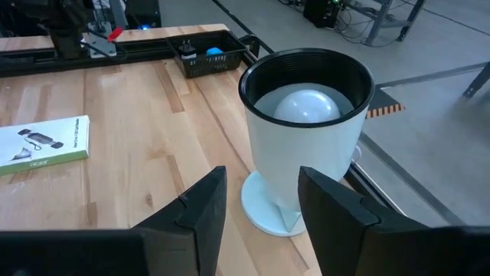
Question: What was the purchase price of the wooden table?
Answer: The price of the table cannot be determined from the photo.

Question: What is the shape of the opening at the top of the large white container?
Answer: The opening of the container is round.

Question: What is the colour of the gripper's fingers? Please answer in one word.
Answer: Black

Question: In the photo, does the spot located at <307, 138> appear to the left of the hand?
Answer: no

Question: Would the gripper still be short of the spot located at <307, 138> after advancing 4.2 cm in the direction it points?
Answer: yes

